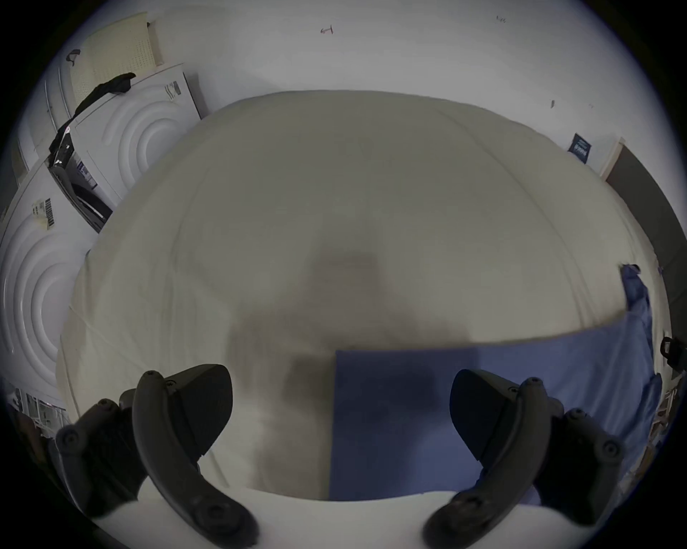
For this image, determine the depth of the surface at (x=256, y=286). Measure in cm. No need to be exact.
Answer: The surface at (x=256, y=286) sits about 14 centimeters away.
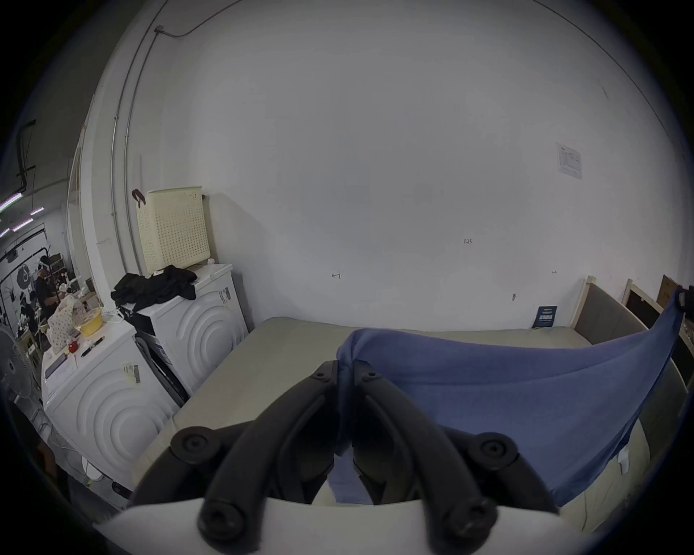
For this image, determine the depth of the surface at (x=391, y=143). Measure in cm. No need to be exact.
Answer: The surface at (x=391, y=143) sits about 76 centimeters away.
